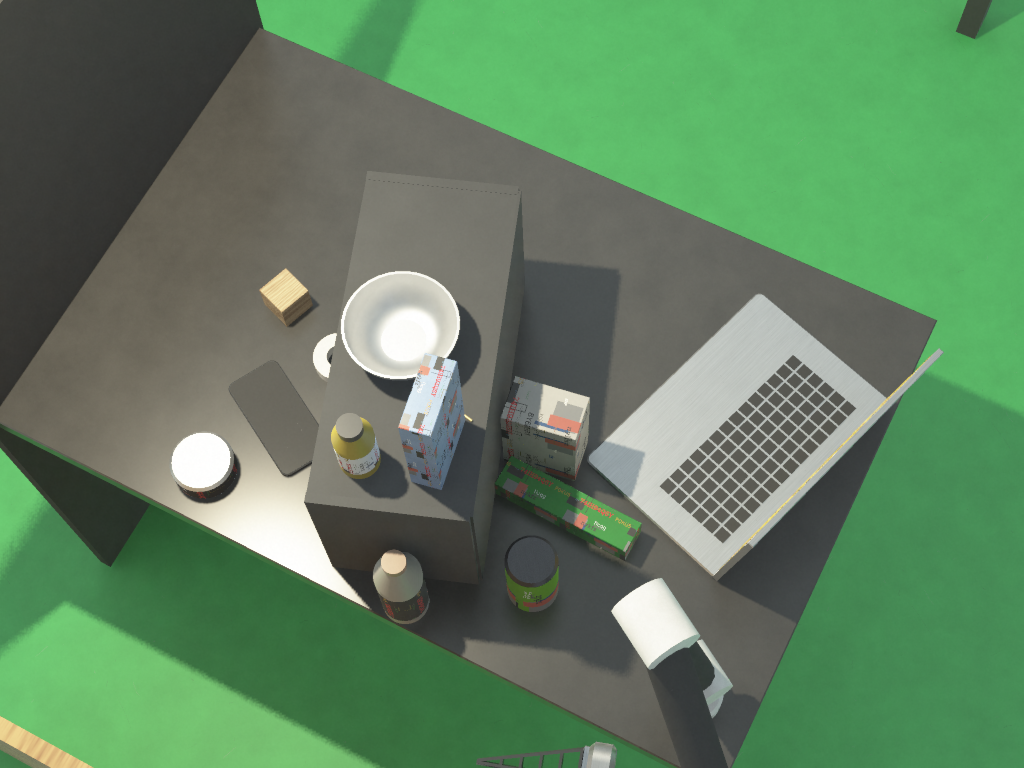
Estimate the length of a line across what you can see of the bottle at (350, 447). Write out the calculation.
Actual span ≈ 4.8 cm
Endpoints: (335, 452), (375, 439)
Span in pixels = sqrt((375 - 335)^2 + (452 - 439)^2) = 42 px
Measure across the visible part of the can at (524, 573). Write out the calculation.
Actual span ≈ 6.4 cm
Endpoints: (505, 573), (558, 573)
Span in pixels = 558 - 505 = 53 px
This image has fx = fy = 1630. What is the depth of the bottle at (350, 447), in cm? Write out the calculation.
Depth = focal length * actual span / span in pixels = 1630 * 4.8 / 42 = 186.3 cm
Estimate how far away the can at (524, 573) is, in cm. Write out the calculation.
Depth = focal length * actual span / span in pixels = 1630 * 6.4 / 53 = 196.8 cm
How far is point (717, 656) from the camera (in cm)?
205.4
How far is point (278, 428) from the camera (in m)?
2.182
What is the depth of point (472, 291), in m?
1.977
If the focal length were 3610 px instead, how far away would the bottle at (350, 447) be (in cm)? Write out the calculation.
Depth = focal length * actual span / span in pixels = 3610 * 4.8 / 42 = 412.6 cm
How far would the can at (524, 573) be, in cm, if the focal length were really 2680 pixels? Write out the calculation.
Depth = focal length * actual span / span in pixels = 2680 * 6.4 / 53 = 323.6 cm
